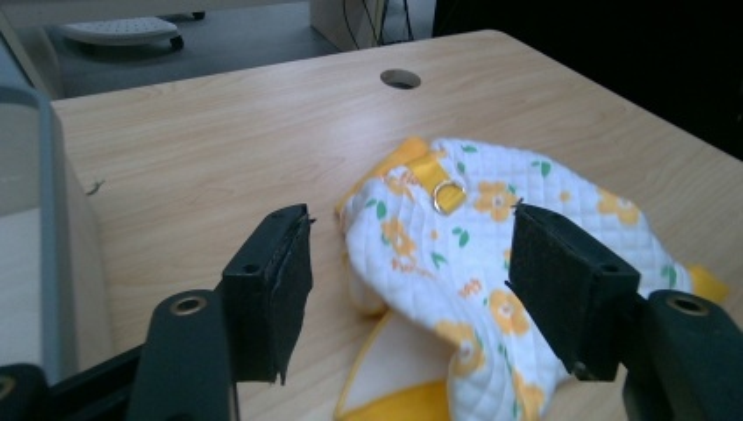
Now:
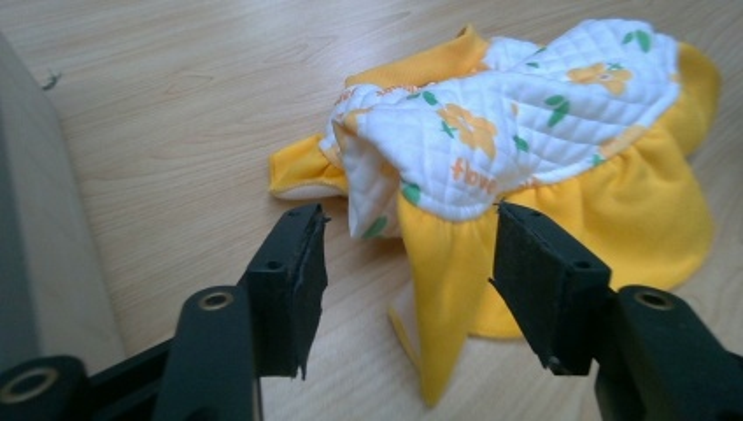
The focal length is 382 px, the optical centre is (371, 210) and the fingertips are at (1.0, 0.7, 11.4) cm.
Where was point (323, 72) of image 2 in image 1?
[330, 192]
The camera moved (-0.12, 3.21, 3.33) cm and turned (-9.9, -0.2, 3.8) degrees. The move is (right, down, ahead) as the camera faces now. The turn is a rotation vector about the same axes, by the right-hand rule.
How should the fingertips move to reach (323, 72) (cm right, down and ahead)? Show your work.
Same point in image 1: (330, 192)
Lens distortion: small
Corrected for the turn = (330, 192) rotated by (9.9, 0.2, -3.8) degrees = (327, 128)
Shift in y = 128 - 72 = 56 px
Pixels from centre = 128 - 210 = -82 px
Depth = (focal length · move down - pixels from centre · move ahead) / shift = (382 · 3.21 - (-82) · 3.33) / 56 = (1226.22 - (-273.06)) / 56 = 1499.28 / 56 = 26.8 cm
Right of the camera = (x - centre x) · depth / focal length = (323 - 371) · 26.8 / 382 = -3.4 cm
Down from the camera = (y - centre y) · depth / focal length = (72 - 210) · 26.8 / 382 = -9.7 cm
Offset = (right, down, depth) - fingertips = (-3.4, -9.7, 26.8) - (1.0, 0.7, 11.4) = (-4.4, -10.4, 15.4) cm
Between the fingers? no
